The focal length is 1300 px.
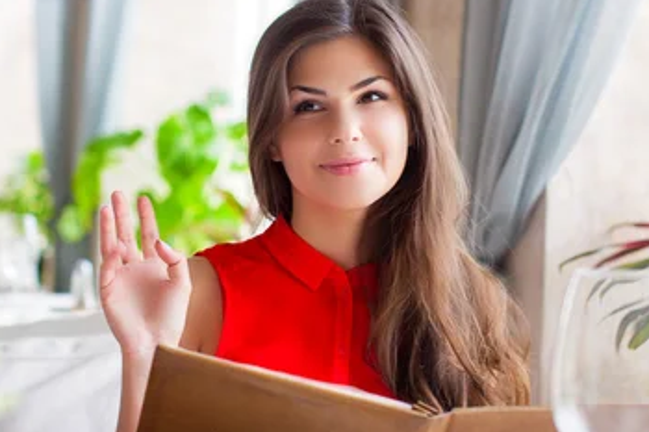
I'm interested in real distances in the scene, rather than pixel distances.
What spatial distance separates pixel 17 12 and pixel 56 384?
26.5 ft

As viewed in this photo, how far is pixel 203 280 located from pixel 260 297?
89 millimetres

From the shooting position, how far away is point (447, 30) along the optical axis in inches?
132

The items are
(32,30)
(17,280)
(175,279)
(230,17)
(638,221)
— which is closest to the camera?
(175,279)

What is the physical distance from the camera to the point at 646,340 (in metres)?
0.82

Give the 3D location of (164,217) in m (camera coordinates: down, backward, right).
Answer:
(0.01, -4.95, -0.62)

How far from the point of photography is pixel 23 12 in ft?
30.1

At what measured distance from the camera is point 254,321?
1.88 metres

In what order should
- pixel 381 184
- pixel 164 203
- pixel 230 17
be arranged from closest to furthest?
pixel 381 184 → pixel 164 203 → pixel 230 17

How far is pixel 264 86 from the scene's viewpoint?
71.2 inches

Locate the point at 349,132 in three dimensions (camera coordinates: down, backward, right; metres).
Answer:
(-0.11, -1.73, 0.03)

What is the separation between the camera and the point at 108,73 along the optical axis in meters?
6.13

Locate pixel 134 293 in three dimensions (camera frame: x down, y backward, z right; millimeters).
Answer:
(89, -1475, -218)

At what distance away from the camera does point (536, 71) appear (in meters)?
2.90

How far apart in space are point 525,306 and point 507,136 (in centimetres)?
42

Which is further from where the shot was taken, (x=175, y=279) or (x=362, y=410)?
(x=175, y=279)

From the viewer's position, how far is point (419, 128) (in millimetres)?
1854

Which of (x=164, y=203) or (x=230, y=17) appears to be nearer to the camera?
(x=164, y=203)

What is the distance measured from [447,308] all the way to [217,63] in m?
4.80

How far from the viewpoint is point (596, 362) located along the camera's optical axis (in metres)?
0.82

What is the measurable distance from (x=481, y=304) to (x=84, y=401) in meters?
0.63

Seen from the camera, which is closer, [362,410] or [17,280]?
[362,410]

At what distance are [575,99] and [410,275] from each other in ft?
3.82
